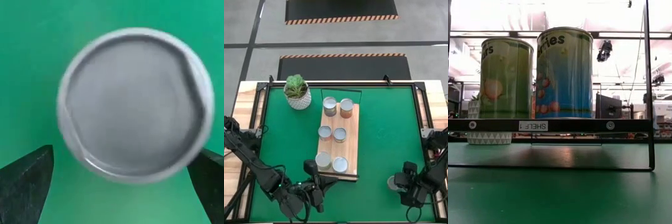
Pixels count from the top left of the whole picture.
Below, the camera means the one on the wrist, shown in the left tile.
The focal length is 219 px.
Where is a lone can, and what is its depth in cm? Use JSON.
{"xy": [135, 104], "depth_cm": 9.3}
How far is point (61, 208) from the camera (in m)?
0.14
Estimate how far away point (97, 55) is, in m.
0.09
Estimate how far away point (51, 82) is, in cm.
13.0
